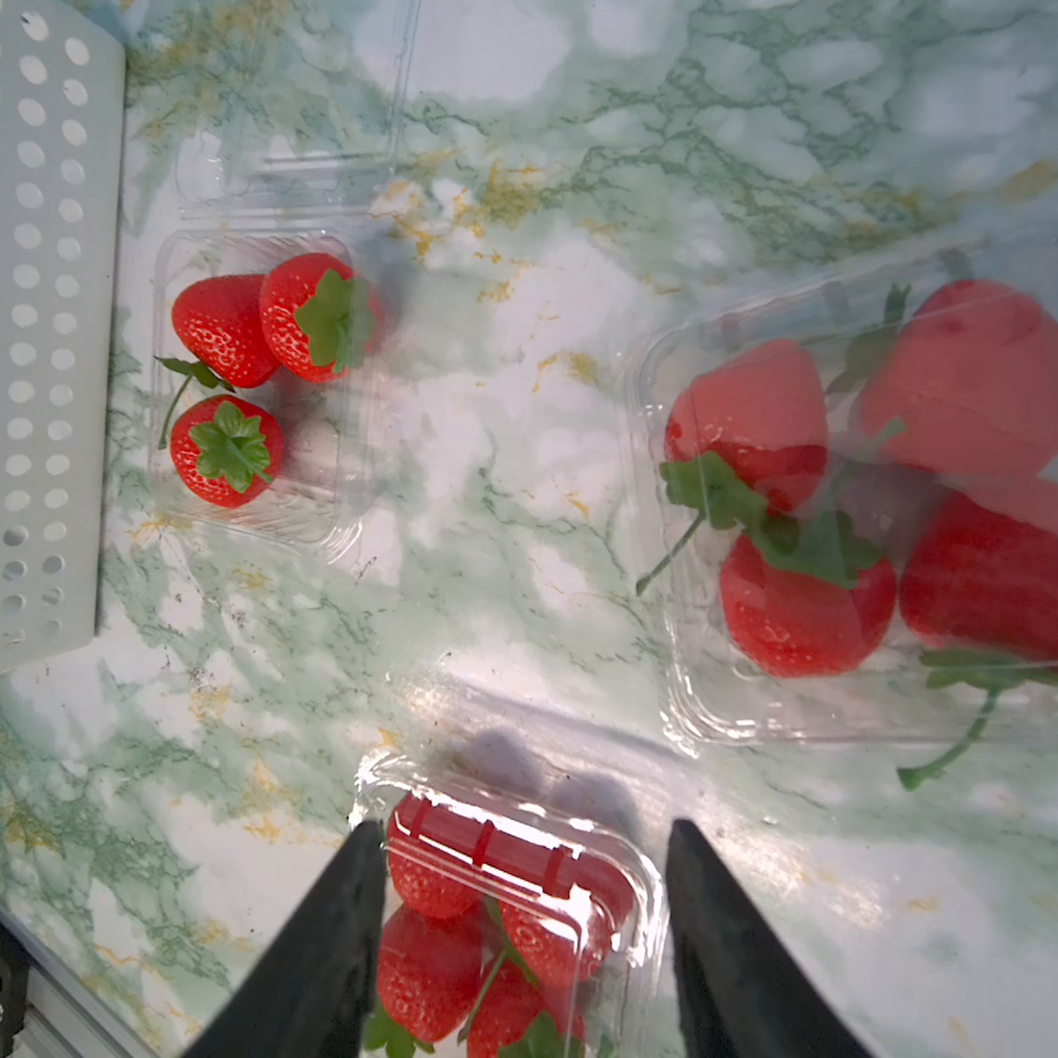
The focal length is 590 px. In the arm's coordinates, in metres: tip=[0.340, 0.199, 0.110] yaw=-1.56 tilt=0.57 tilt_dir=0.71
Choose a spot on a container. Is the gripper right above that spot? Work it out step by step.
Container: at (972, 416)
Spot straight below the gripper: (632, 679)
Error right in the picture ≈ 0.077 m
Error up in the picture ≈ 0.069 m
Picture right, in the arm's axes = (cos(yaw), sin(yaw)) = (cos(-1.56), sin(-1.56)) = (0.011, -1.000)
Picture up, in the arm's axes = (-sin(yaw), cos(yaw)) = (1.000, 0.011)
Move = error right · picture right + error up · picture up = 0.077 · (0.011, -1.000) + 0.069 · (1.000, 0.011) = (0.070, -0.076) m
New position = tip + move = (0.340, 0.199) + (0.070, -0.076) = (0.410, 0.123) m
Length of the move = √(0.070² + (-0.076)²) = 0.103 m
Lined up (within 0.02 m)? 0.103 ≥ 0.02, so no
